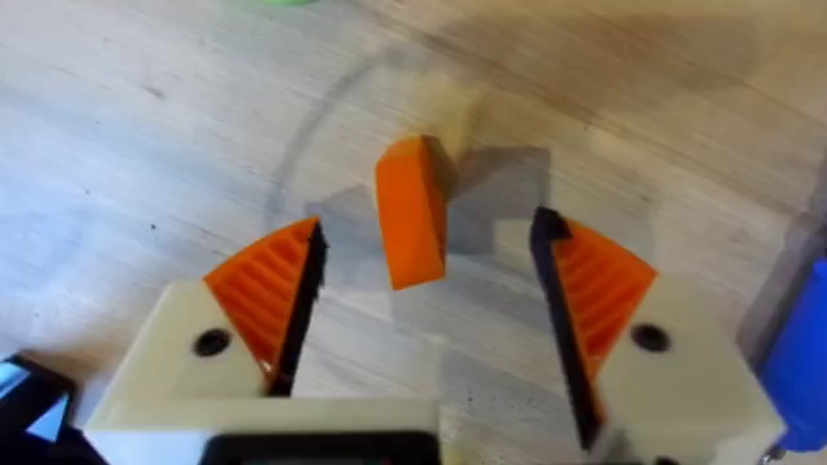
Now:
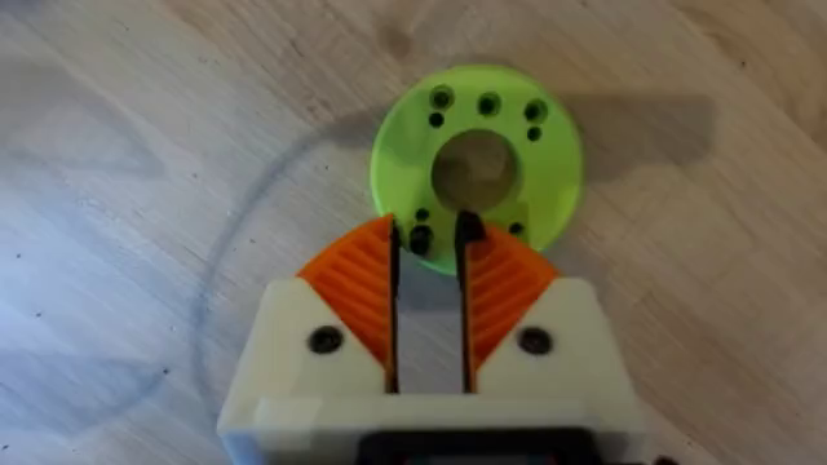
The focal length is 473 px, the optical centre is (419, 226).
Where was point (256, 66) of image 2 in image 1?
out of view
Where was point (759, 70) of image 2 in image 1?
out of view
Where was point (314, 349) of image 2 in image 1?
on the gripper
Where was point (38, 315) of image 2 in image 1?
out of view
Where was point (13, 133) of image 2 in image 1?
out of view
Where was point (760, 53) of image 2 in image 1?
out of view
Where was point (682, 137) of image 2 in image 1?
out of view
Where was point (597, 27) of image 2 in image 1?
out of view
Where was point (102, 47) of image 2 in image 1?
out of view
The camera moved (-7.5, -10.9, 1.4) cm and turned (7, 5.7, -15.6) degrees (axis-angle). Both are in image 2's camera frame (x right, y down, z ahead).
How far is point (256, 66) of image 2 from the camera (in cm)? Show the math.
In image 1: out of view, so can't triangulate
Depth by eye ~ 21.6 cm
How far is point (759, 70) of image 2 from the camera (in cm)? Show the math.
In image 1: out of view, so can't triangulate
Depth by eye ~ 21.5 cm
